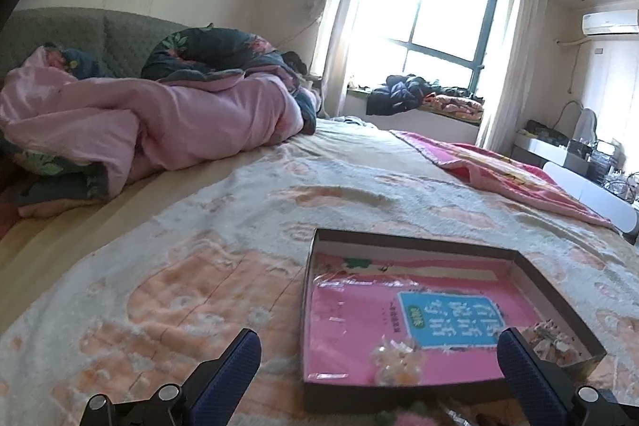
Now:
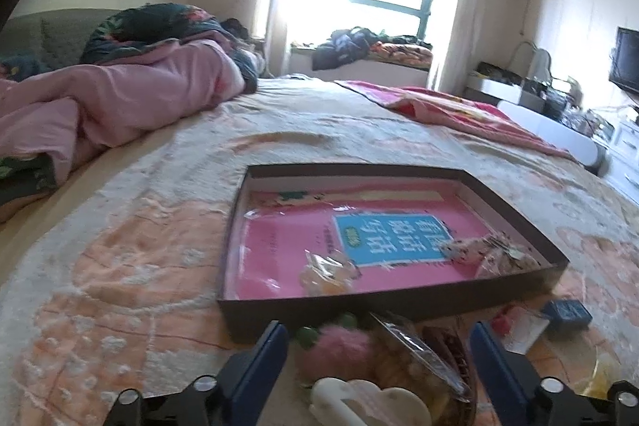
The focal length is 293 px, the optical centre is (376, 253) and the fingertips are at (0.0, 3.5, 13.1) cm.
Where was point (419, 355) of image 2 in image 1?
out of view
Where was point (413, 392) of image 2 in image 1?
out of view
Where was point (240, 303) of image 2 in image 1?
[325, 384]
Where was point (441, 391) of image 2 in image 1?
out of view
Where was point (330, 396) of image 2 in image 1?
out of view
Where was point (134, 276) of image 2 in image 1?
[198, 326]
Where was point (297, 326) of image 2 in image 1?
[374, 410]
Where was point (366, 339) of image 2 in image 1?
out of view
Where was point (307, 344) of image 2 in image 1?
out of view
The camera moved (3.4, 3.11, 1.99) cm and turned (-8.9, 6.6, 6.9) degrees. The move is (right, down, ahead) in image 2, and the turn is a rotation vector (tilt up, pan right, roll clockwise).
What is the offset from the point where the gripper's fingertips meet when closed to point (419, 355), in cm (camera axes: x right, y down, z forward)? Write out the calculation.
Same point in image 1: out of view, so can't triangulate
Estimated depth ~ 13.9 cm
Right of the camera ~ 2.2 cm
Down from the camera ~ 5.1 cm
From the fingertips = (right, down, depth) - fingertips = (2.2, 5.1, 13.9) - (0.0, 3.5, 13.1) = (2.2, 1.6, 0.8) cm
Between the fingers? maybe
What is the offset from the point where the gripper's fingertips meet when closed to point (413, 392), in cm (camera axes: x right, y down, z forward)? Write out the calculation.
Same point in image 1: out of view, so can't triangulate
Estimated depth ~ 13.8 cm
Right of the camera ~ 1.9 cm
Down from the camera ~ 7.2 cm
From the fingertips = (right, down, depth) - fingertips = (1.9, 7.2, 13.8) - (0.0, 3.5, 13.1) = (1.9, 3.7, 0.7) cm
Between the fingers? no
